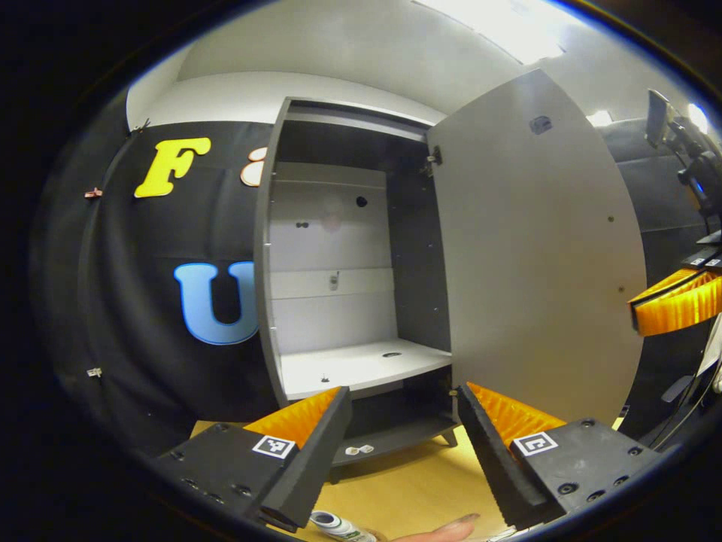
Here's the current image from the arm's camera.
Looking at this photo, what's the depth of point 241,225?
77 centimeters
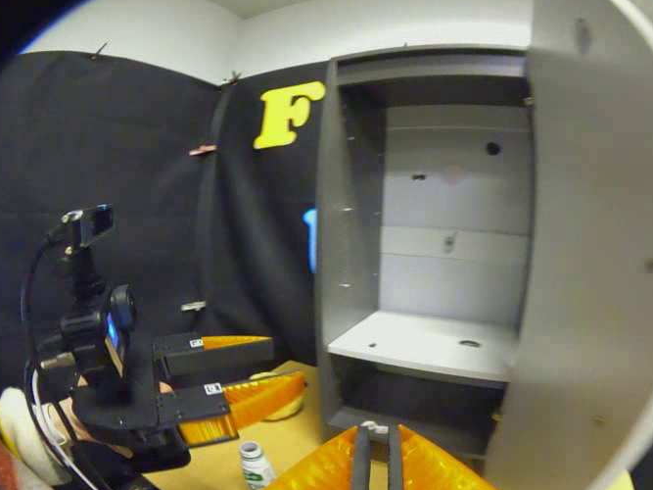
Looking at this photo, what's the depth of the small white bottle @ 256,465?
35 centimeters
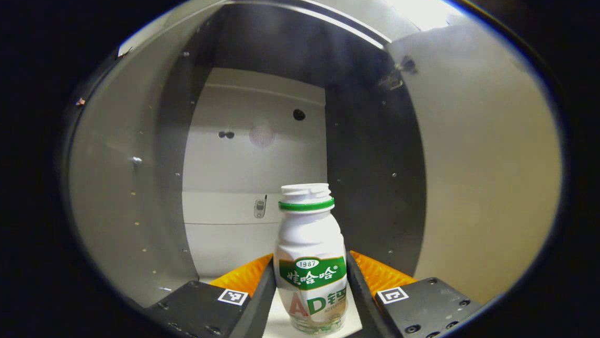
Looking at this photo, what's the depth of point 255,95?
39 centimeters
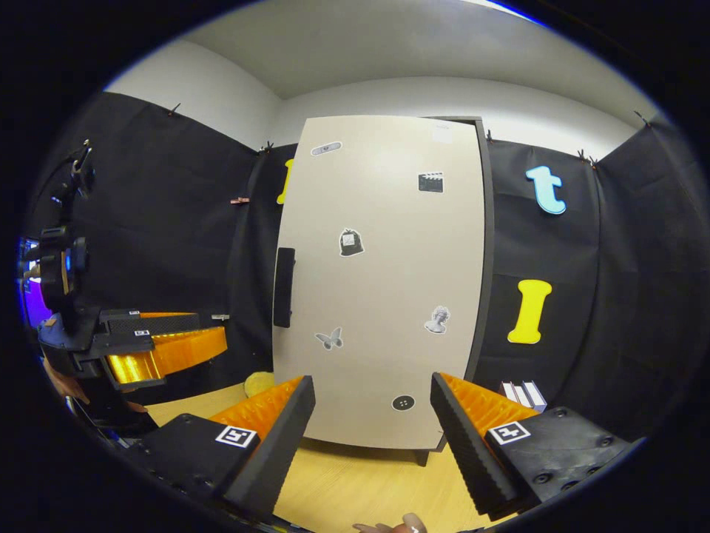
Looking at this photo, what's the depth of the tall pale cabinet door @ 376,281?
36 centimeters
